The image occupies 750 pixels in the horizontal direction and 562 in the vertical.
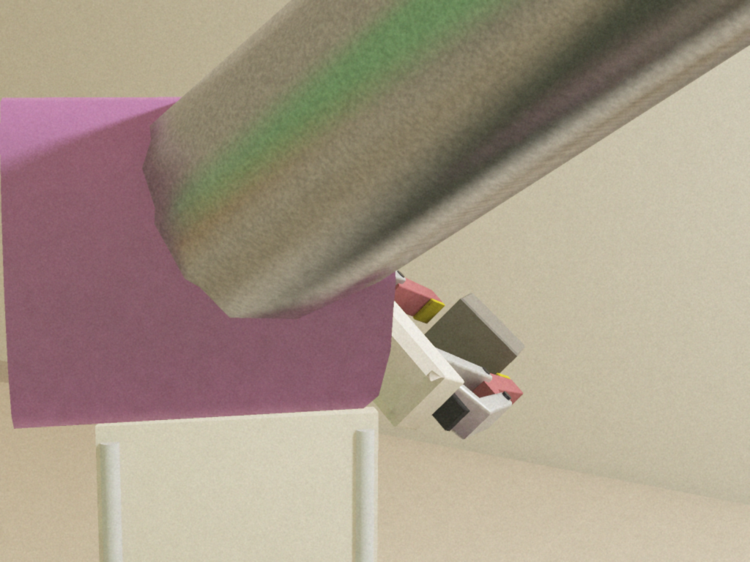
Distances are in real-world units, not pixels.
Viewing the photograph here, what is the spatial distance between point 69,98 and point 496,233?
4.148 m

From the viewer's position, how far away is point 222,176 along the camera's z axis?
36.8 centimetres

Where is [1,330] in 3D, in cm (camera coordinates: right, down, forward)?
(-162.9, 21.6, 596.5)

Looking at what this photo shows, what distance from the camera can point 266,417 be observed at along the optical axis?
2.034m

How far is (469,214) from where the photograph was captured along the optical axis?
1.198 ft

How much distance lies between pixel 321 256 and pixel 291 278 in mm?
14

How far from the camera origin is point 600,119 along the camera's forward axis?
0.326 m

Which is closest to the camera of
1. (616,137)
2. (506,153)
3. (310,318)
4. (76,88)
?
(506,153)

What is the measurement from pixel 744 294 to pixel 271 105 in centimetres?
392.3

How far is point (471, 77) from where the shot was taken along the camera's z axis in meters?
0.318

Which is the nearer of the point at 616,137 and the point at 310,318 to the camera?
the point at 310,318

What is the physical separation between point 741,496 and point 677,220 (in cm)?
87.2

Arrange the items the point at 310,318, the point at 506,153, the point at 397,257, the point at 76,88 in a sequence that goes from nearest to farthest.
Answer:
the point at 506,153 → the point at 397,257 → the point at 310,318 → the point at 76,88

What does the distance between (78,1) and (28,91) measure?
18.54 inches

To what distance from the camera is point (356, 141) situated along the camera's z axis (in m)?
0.340

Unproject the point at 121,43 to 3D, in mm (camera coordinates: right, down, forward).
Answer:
(-992, -929, 5342)

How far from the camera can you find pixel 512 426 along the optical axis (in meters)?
4.616

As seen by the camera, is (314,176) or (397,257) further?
(397,257)

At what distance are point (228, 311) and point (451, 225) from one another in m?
0.072

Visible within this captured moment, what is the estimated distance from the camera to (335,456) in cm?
206.6

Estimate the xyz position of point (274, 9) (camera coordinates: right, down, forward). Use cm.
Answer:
(-36.2, -97.8, 491.3)

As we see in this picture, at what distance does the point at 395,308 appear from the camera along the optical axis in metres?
0.547
